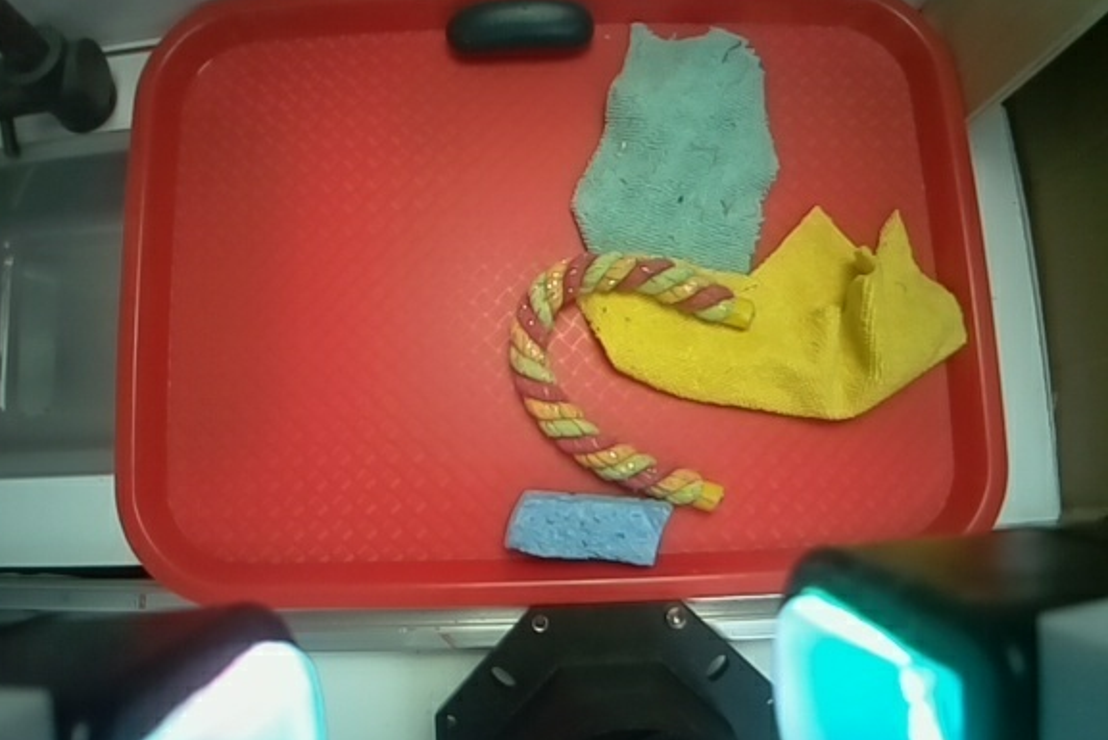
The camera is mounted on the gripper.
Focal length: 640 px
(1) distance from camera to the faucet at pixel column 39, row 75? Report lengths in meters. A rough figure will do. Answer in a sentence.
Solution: Looking through the camera, the faucet at pixel column 39, row 75 is about 0.27 m away.
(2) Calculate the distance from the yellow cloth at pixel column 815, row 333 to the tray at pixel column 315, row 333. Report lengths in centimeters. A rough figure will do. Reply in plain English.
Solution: Straight-line distance, the yellow cloth at pixel column 815, row 333 to the tray at pixel column 315, row 333: 23 cm.
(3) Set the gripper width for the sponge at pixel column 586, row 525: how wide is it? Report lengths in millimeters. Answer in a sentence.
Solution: A grasp on the sponge at pixel column 586, row 525 requires a jaw opening of about 27 mm.
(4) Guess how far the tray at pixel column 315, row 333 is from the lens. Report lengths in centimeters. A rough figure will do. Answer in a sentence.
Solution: The camera is separated from the tray at pixel column 315, row 333 by 29 cm.
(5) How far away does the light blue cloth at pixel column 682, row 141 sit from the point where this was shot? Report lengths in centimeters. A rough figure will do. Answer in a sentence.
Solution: Measured from the camera, the light blue cloth at pixel column 682, row 141 is 29 cm away.
